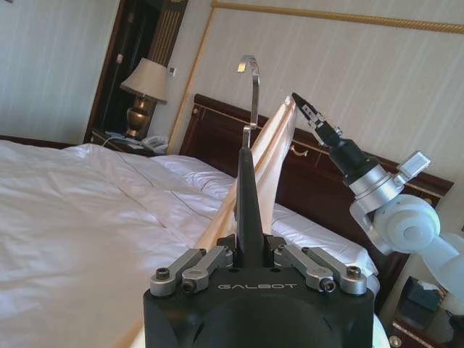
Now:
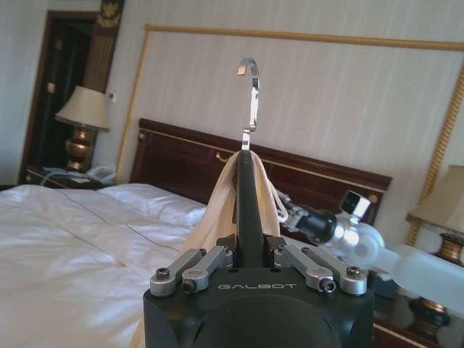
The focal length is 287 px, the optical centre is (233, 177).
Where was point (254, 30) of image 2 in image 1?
[322, 11]
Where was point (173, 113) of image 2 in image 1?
[228, 91]
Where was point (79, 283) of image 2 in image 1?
[124, 234]
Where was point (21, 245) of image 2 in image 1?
[80, 194]
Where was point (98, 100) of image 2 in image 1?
[160, 73]
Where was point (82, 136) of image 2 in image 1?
[141, 106]
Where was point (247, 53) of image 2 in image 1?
[311, 35]
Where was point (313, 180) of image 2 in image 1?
hidden
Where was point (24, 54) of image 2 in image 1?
[100, 25]
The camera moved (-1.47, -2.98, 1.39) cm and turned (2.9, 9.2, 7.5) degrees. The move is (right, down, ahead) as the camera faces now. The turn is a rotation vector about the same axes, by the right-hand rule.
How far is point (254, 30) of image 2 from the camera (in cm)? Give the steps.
Same point in image 1: (322, 11)
Lens distortion: small
Corrected for the turn = (322, 11) rotated by (-2.9, -9.2, -7.5) degrees = (252, 28)
Shift in x = 252 - 254 = -2 px, too small to triangulate
Depth by eye ≈ 207.4 cm
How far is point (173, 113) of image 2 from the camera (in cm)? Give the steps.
Same point in image 1: (228, 91)
Lens distortion: small
Corrected for the turn = (228, 91) rotated by (-2.9, -9.2, -7.5) degrees = (171, 110)
Shift in y = 110 - 113 = -3 px, too small to triangulate
Depth by eye ≈ 237.2 cm
